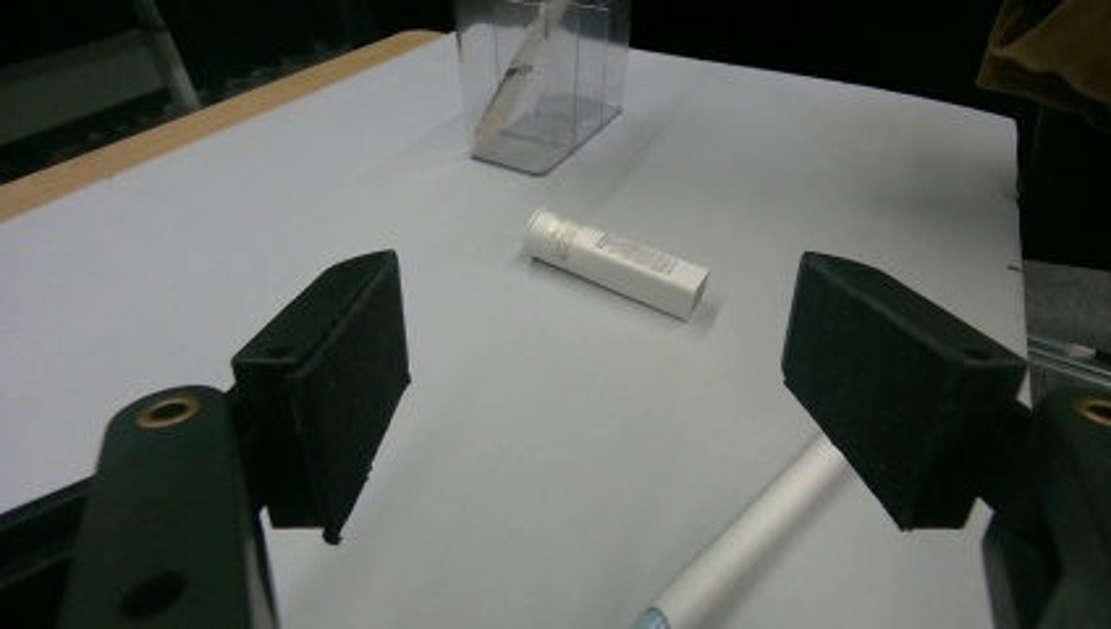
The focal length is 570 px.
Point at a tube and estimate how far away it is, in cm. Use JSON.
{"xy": [617, 263], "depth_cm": 26.5}
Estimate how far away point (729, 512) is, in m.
0.192
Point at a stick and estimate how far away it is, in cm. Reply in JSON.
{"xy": [748, 551], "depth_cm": 17.6}
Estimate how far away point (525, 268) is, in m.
0.293
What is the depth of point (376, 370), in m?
0.093
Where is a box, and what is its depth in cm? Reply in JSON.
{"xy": [577, 90], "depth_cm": 36.2}
